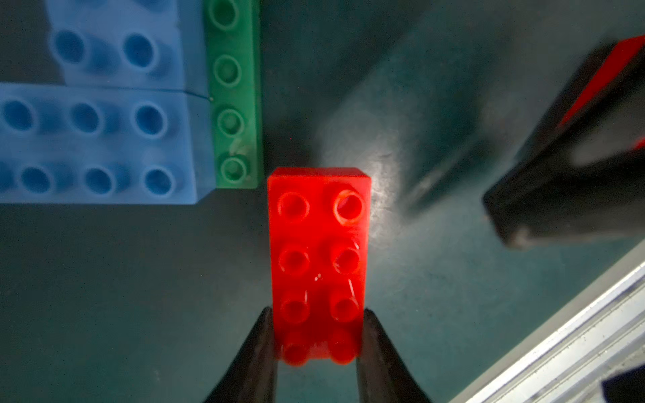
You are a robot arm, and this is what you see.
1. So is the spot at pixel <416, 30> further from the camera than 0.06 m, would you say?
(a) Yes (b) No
a
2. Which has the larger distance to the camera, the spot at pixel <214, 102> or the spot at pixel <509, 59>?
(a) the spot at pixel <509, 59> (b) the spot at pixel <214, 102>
a
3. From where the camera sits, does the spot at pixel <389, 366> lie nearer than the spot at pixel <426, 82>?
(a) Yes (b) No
a
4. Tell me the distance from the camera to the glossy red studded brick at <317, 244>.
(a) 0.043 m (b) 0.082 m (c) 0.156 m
b
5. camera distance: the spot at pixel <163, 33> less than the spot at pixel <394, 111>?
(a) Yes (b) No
a
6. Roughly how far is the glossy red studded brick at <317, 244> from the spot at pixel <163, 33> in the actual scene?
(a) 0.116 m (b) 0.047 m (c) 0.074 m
c
